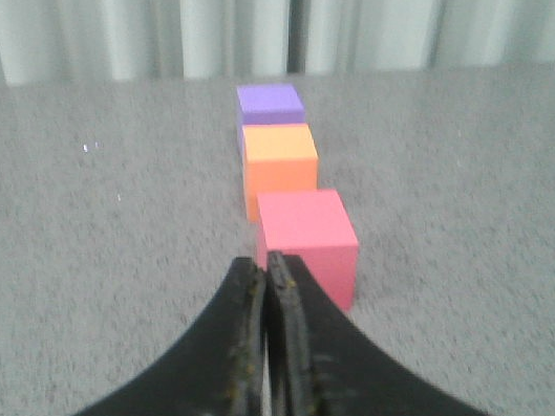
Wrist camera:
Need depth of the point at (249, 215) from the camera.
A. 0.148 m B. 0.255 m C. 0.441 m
C
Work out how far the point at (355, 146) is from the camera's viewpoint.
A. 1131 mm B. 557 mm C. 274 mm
B
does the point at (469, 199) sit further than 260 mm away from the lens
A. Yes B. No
A
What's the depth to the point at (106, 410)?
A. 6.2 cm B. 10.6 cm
A
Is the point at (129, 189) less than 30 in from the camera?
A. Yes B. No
A
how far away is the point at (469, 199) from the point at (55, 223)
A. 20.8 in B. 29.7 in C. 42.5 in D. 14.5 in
D
